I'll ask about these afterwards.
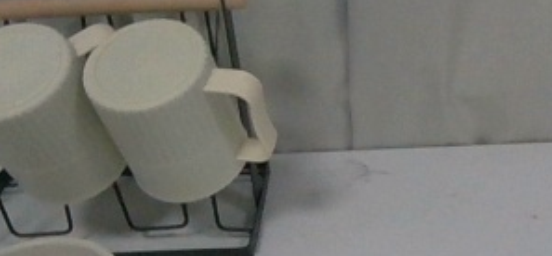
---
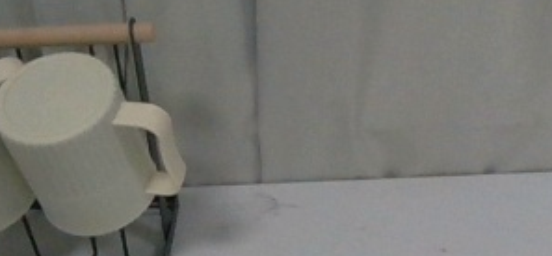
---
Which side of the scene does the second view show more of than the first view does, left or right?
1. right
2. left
1
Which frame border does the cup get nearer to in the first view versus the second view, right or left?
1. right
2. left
1
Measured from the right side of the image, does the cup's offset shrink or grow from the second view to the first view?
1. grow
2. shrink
2
